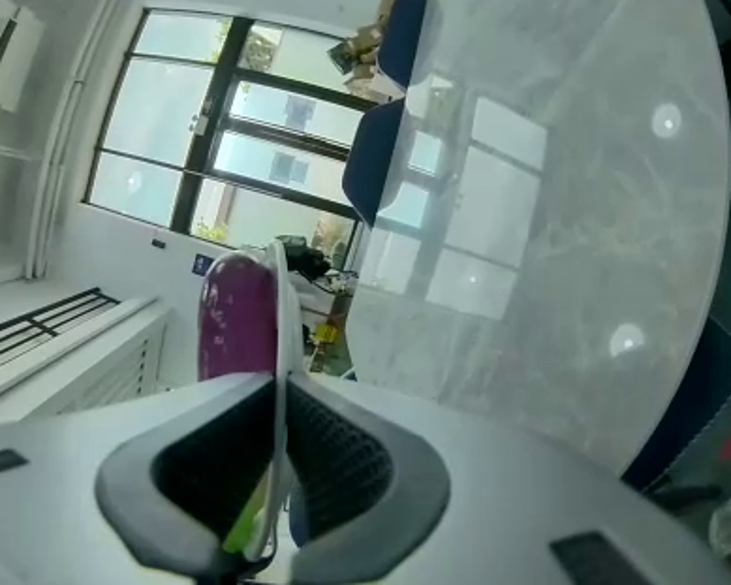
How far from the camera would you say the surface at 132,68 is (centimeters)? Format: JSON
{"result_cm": 261.0}
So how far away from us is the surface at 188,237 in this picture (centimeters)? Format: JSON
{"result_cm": 335.5}
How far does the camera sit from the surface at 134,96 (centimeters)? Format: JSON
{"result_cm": 276.5}
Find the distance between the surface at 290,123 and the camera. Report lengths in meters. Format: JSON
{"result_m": 3.508}
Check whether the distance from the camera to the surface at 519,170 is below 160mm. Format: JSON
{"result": false}
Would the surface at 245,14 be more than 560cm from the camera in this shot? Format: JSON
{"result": false}
